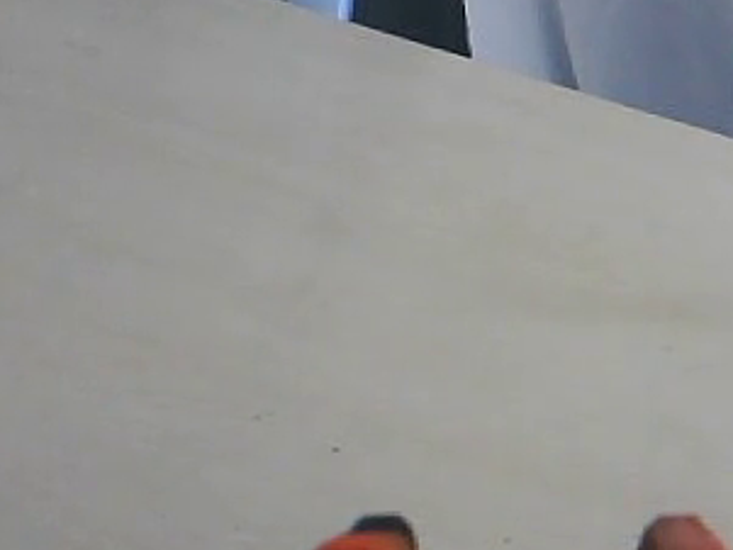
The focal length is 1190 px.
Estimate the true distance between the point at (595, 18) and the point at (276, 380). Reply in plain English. My estimate is 485 millimeters.
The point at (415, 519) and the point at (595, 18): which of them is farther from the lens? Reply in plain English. Farther: the point at (595, 18)
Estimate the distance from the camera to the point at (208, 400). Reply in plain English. Its depth is about 405 millimeters.
